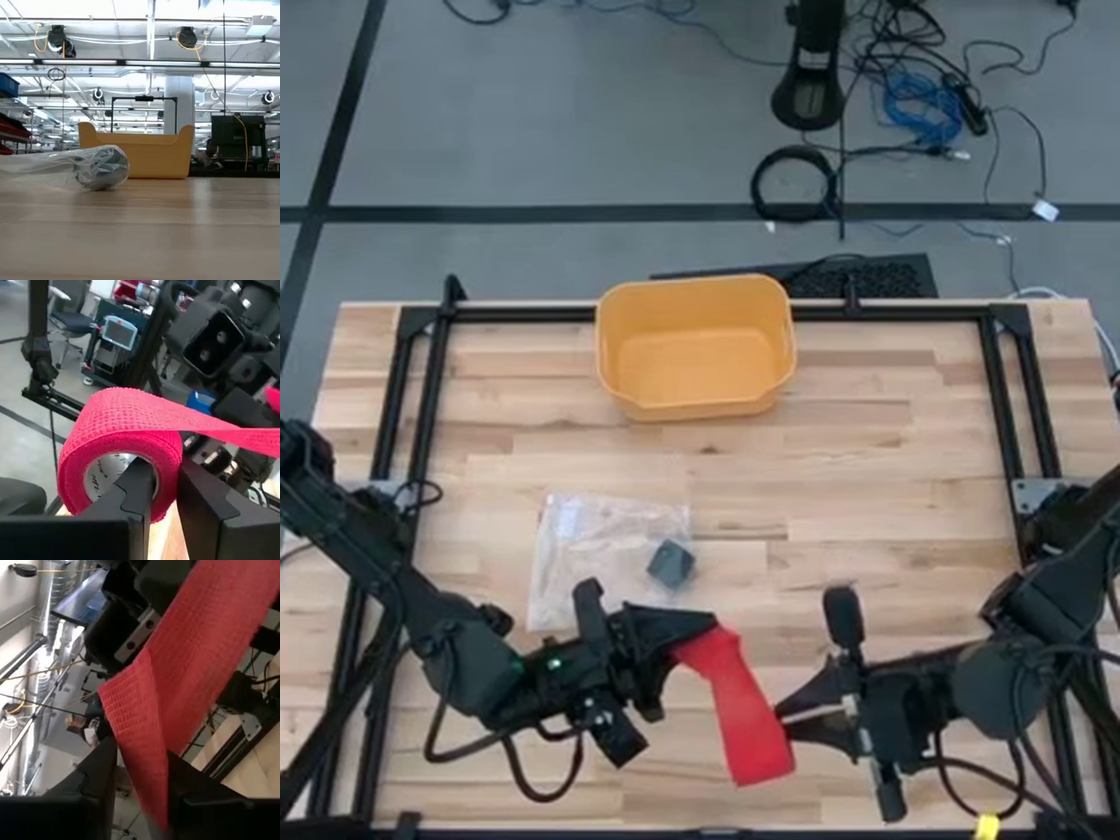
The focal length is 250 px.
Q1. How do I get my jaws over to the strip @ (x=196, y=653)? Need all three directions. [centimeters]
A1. 2.6 to the right / 4.0 up / 0.5 forward

